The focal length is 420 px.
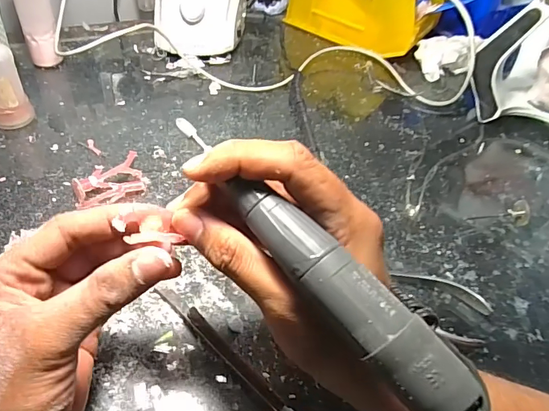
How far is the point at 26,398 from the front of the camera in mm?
151

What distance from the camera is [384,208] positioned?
406mm

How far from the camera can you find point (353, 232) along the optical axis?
19.5 cm

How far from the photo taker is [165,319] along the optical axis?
11.38 inches

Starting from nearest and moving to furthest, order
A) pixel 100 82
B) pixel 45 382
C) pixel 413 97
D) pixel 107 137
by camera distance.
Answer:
pixel 45 382 → pixel 107 137 → pixel 100 82 → pixel 413 97

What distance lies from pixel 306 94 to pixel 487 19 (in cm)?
24.7

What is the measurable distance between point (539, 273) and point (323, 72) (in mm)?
315

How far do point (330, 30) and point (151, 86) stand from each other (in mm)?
255

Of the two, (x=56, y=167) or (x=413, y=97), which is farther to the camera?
(x=413, y=97)

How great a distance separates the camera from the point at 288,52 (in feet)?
1.88

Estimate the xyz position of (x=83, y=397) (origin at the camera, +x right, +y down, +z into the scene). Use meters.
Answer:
(-0.104, 0.104, 0.204)

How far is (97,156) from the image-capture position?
1.279ft

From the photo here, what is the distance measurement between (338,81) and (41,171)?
356 millimetres

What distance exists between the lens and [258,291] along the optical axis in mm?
191

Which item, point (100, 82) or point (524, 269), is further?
point (100, 82)

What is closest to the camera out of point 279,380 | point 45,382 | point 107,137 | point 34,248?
point 45,382

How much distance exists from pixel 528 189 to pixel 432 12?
0.25 m

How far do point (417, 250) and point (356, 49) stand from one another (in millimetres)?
314

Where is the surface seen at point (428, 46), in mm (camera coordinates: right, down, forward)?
(176, -186, 578)

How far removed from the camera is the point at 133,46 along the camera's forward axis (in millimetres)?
529

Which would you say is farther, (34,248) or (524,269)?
(524,269)

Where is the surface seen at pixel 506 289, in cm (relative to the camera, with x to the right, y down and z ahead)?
(17.7, 6.9, 36.7)

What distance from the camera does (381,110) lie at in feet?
1.69
